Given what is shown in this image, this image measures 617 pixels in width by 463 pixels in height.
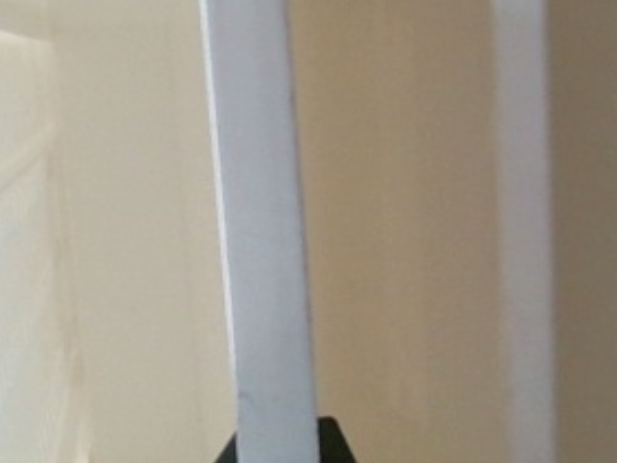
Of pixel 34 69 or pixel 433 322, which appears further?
pixel 34 69

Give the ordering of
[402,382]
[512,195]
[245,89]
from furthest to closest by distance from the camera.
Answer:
[402,382] → [512,195] → [245,89]

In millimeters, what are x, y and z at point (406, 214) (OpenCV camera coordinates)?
(23, -4, 202)

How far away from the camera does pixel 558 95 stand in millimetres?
202

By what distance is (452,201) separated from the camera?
197 mm

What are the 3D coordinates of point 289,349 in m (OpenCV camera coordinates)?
(-0.003, 0.018, 0.133)

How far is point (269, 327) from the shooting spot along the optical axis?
132 millimetres

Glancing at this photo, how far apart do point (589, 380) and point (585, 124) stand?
0.235 feet

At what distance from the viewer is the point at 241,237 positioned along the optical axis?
129 mm

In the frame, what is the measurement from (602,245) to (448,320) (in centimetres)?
5.3

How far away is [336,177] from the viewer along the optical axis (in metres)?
0.20

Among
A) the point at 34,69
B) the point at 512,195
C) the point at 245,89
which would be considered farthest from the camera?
the point at 34,69

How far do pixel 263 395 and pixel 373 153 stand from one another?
3.27 inches

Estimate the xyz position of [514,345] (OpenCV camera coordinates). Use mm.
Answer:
(48, 26, 197)

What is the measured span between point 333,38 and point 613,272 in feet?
0.33

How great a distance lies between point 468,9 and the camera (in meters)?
0.18

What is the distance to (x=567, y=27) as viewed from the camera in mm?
198

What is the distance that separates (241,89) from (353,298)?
9.6 centimetres

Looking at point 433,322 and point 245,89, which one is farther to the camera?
point 433,322

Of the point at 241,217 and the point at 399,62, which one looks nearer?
the point at 241,217

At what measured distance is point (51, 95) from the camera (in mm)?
323

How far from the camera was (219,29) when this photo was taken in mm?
124
